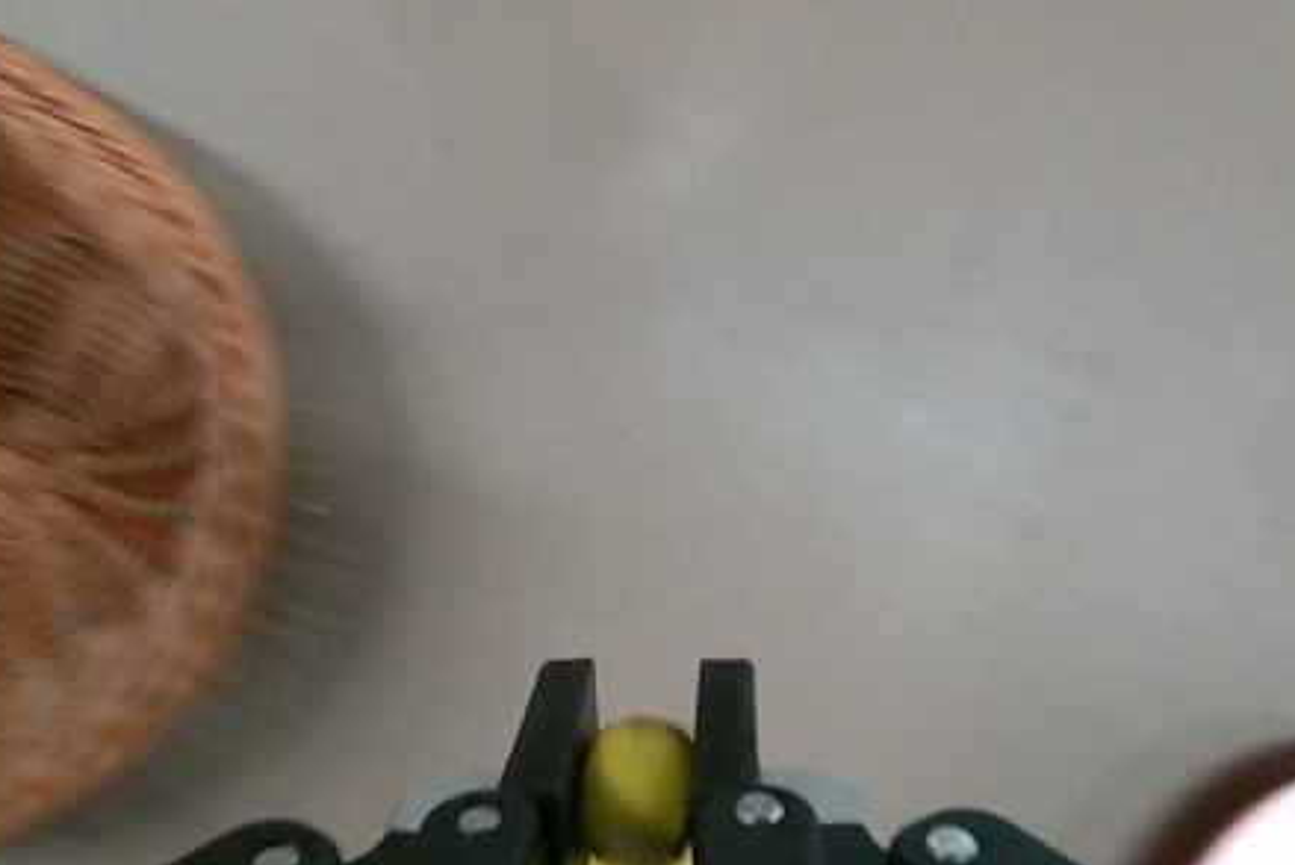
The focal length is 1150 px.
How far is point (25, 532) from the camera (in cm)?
36.9
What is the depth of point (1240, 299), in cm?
45.3
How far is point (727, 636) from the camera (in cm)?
42.1
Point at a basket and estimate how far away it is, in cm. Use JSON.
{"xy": [16, 583], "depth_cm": 36.6}
